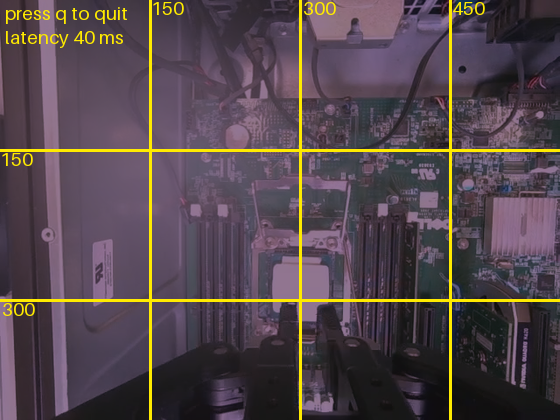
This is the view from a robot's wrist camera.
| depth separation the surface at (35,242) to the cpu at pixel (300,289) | 14 cm. |
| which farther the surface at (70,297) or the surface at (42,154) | The surface at (70,297). |
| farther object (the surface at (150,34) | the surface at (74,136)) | The surface at (150,34). |
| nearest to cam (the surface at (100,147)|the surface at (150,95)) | The surface at (100,147). |
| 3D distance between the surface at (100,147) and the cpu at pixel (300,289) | 17 cm. |
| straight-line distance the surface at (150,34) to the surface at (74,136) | 11 cm. |
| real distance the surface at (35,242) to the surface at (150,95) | 12 cm. |
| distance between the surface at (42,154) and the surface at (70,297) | 6 cm. |
